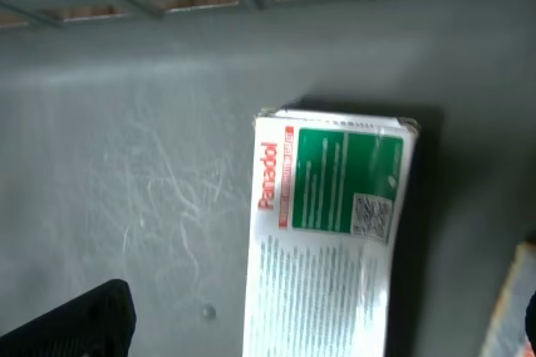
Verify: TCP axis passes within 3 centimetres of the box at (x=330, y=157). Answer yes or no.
yes
